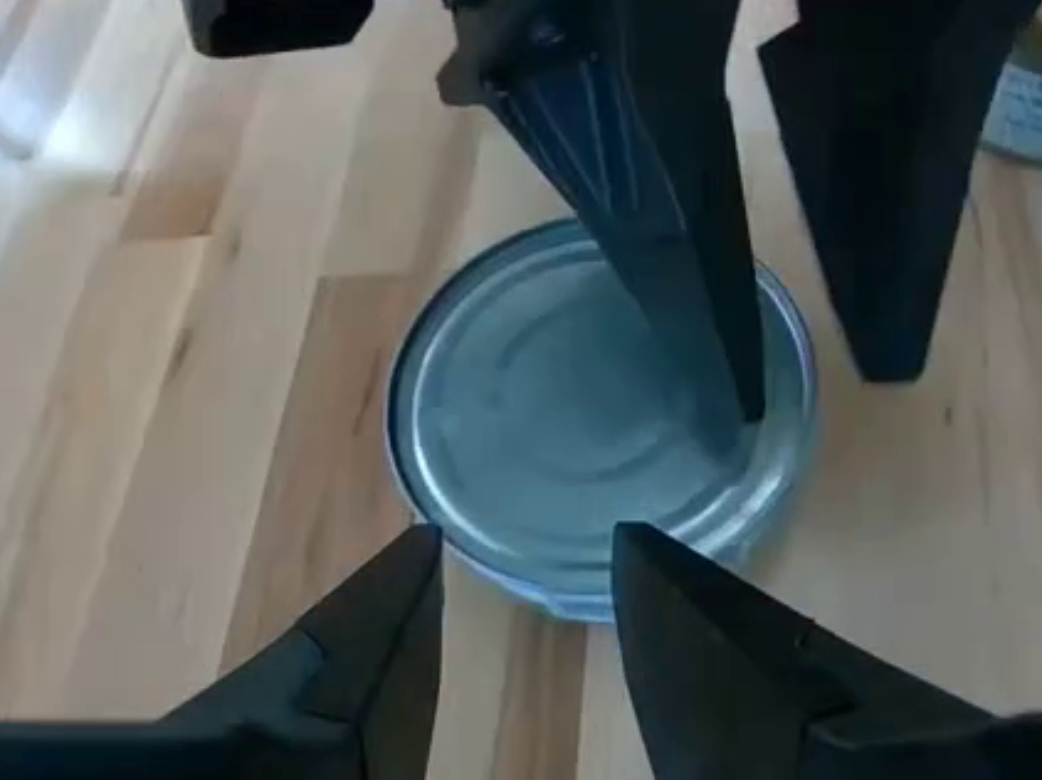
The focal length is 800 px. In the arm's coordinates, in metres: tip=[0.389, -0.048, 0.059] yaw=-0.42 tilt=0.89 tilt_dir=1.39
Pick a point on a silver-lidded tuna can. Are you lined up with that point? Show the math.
Silver-lidded tuna can: at (603, 418)
Spot straight below the gripper: (609, 668)
Gap right in the picture ≈ 0.007 m
Gap up in the picture ≈ 0.041 m
Picture right, in the arm's axes = (cos(yaw), sin(yaw)) = (cos(-0.42), sin(-0.42)) = (0.913, -0.408)
Picture up, in the arm's axes = (-sin(yaw), cos(yaw)) = (0.408, 0.913)
Move = gap right × picture right + gap up × picture up = 0.007 × (0.913, -0.408) + 0.041 × (0.408, 0.913) = (0.023, 0.035) m
Goal = tip + move = (0.389, -0.048) + (0.023, 0.035) = (0.412, -0.013) m
Distance to move = √(0.023² + 0.035²) = 0.042 m
Lined up (within 0.02 m)? 0.042 ≥ 0.02, so no
